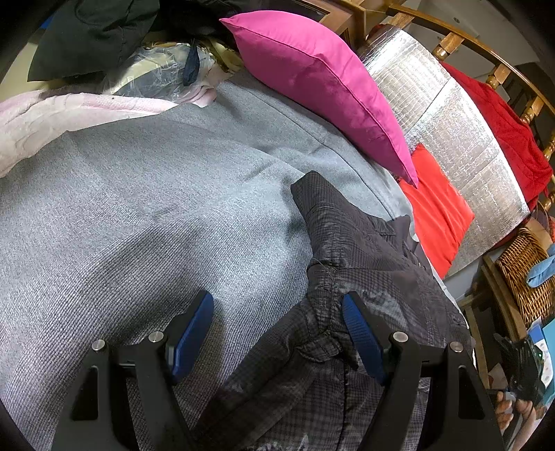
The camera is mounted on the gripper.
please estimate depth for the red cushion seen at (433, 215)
The camera is 56.2 cm from the red cushion seen at (433, 215).
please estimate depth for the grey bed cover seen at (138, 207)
The camera is 11.2 cm from the grey bed cover seen at (138, 207).
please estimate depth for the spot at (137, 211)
The camera is 11.0 cm from the spot at (137, 211).
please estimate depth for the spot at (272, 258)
The camera is 15.3 cm from the spot at (272, 258).
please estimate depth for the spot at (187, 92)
The camera is 25.2 cm from the spot at (187, 92).
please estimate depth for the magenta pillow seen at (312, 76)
The camera is 20.9 cm from the magenta pillow seen at (312, 76).
